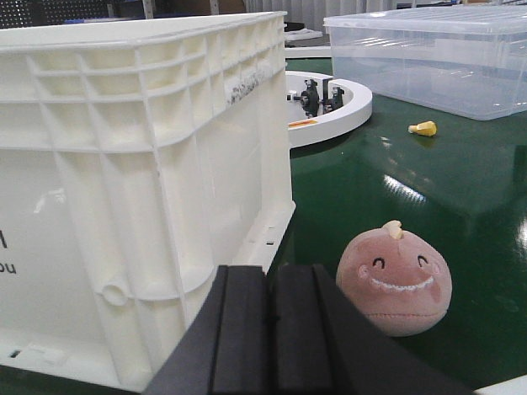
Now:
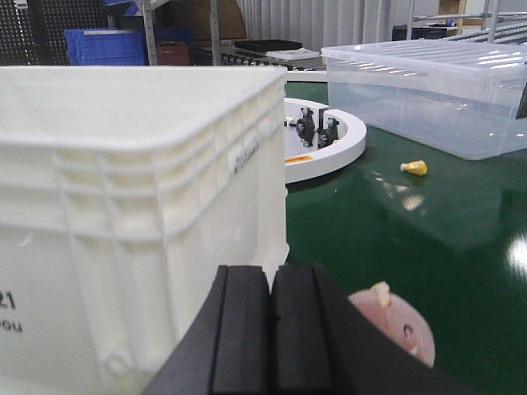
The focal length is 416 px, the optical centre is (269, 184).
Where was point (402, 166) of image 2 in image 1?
[411, 128]
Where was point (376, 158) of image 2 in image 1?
[383, 123]
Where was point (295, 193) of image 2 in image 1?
[301, 157]
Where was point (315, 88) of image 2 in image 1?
[319, 63]
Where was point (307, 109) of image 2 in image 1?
[311, 81]
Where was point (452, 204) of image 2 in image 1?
[463, 161]
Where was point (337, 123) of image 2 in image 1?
[342, 92]
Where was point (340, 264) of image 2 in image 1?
[349, 221]
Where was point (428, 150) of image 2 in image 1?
[437, 113]
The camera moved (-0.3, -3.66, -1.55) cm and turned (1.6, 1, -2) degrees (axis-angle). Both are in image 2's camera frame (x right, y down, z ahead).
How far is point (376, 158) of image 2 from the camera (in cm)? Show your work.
Same point in image 1: (383, 123)
Lens distortion: small
Corrected for the turn = (383, 123) rotated by (-1.6, -1, 2) degrees = (377, 139)
Parallax in y = 139 - 158 = -19 px
Pixels from centre = 139 - 184 = -45 px
Depth = (focal length * move down - pixels from centre * move ahead) / parallax = (416 * (-3.66) - (-45) * (-1.55)) / (-19) = (-1522.56 - 69.75) / (-19) = -1592.31 / (-19) = 83.8 cm
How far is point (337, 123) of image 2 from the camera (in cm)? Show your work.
Same point in image 1: (342, 92)
Lens distortion: small
Corrected for the turn = (342, 92) rotated by (-1.6, -1, 2) degrees = (337, 107)
Parallax in y = 107 - 123 = -16 px
Pixels from centre = 107 - 184 = -77 px
Depth = (focal length * move down - pixels from centre * move ahead) / parallax = (416 * (-3.66) - (-77) * (-1.55)) / (-16) = (-1522.56 - 119.35) / (-16) = -1641.91 / (-16) = 102.6 cm
